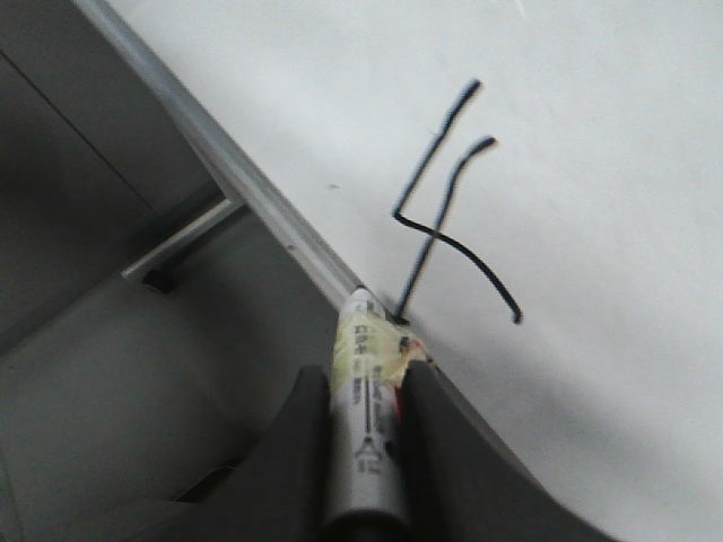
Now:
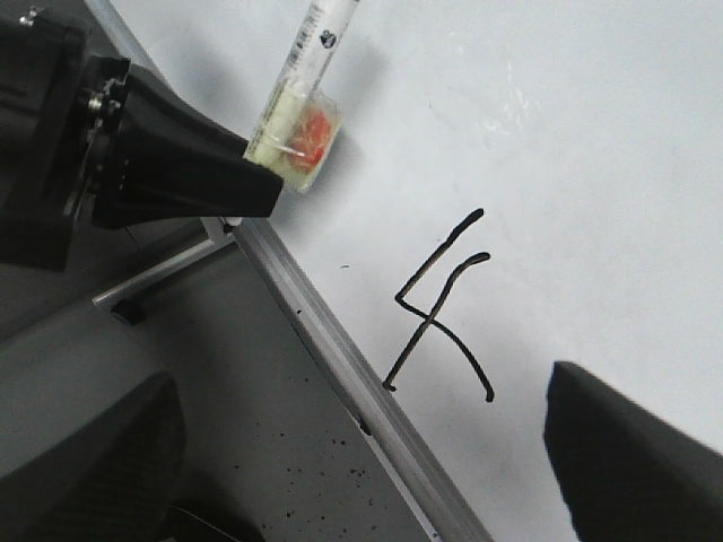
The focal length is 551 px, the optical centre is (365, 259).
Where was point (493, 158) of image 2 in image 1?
[487, 12]
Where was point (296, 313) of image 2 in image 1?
[288, 249]
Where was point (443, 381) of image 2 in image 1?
[459, 304]
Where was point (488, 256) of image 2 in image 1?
[494, 142]
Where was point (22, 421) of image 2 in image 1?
[75, 400]
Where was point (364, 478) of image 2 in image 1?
hidden
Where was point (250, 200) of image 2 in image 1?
moved
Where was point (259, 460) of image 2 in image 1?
hidden
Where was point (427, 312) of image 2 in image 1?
[431, 225]
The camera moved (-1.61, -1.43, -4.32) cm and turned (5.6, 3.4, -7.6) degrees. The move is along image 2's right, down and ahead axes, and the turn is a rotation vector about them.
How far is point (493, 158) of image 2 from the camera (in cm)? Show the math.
Match in image 1: (487, 12)
Lens distortion: small
Without the rotation = (487, 12) rotated by (-5.6, -3.4, 7.6) degrees = (476, 92)
Shift in y = 92 − 158 = -66 px
Pixels from centre = 92 − 259 = -167 px
Depth = (focal length × move down − pixels from centre × move ahead) ÷ shift = (551 × (-1.43) − (-167) × (-4.32)) ÷ (-66) = (-787.93 − 721.44) ÷ (-66) = -1509.37 ÷ (-66) = 22.9 cm
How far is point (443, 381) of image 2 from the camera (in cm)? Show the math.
Match in image 1: (459, 304)
Lens distortion: small
Without the rotation = (459, 304) rotated by (-5.6, -3.4, 7.6) degrees = (416, 368)
Shift in x = 416 − 443 = -27 px
Pixels from centre = 416 − 365 = 51 px
Depth = (focal length × move right − pixels from centre × move ahead) ÷ shift = (551 × (-1.61) − 51 × (-4.32)) ÷ (-27) = (-887.11 − (-220.32)) ÷ (-27) = -666.79 ÷ (-27) = 24.7 cm
